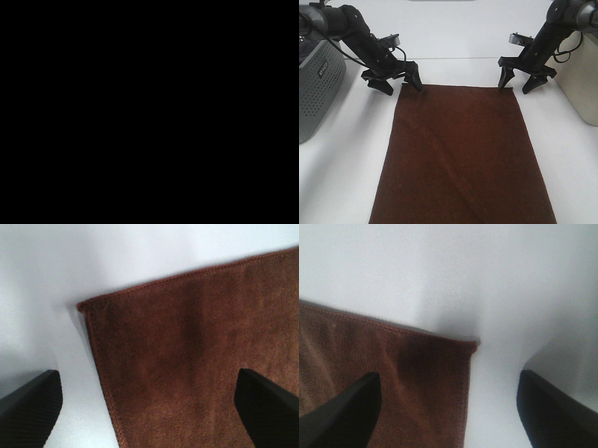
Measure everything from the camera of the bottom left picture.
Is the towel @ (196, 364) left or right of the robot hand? I'd say right.
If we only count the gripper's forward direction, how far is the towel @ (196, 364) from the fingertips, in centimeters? The towel @ (196, 364) is 3.8 cm ahead.
